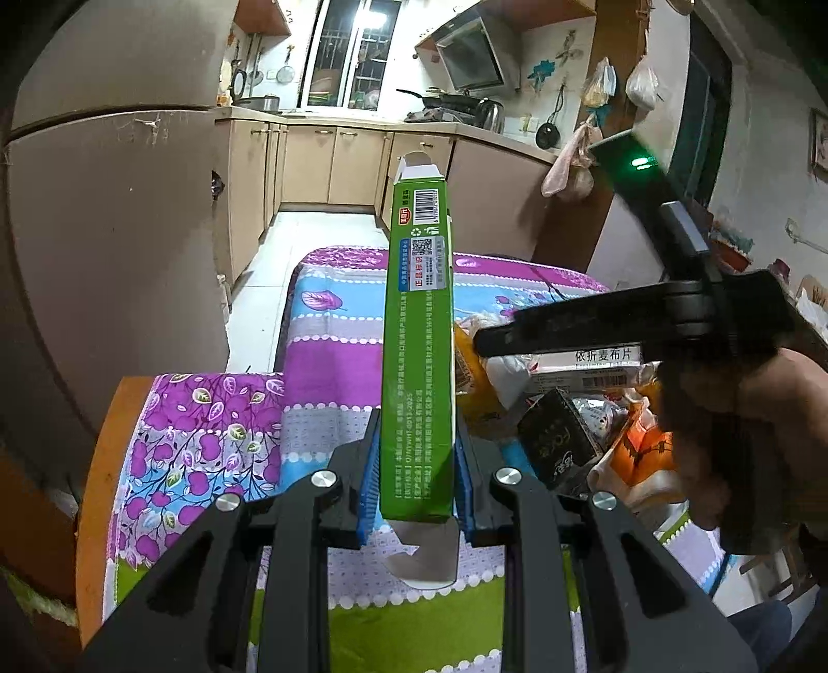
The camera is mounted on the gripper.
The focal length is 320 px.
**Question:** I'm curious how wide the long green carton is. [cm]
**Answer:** about 2.5cm

